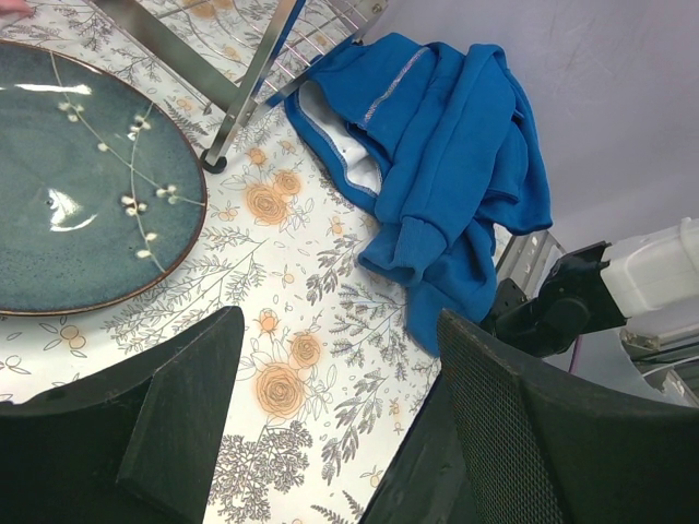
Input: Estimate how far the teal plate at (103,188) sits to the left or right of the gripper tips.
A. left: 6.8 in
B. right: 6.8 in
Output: A.
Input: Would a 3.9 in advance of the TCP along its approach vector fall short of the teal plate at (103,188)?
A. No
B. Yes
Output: B.
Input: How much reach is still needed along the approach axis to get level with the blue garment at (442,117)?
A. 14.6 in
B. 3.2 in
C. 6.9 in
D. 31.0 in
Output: A.
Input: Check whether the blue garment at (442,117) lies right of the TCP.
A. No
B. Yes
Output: B.
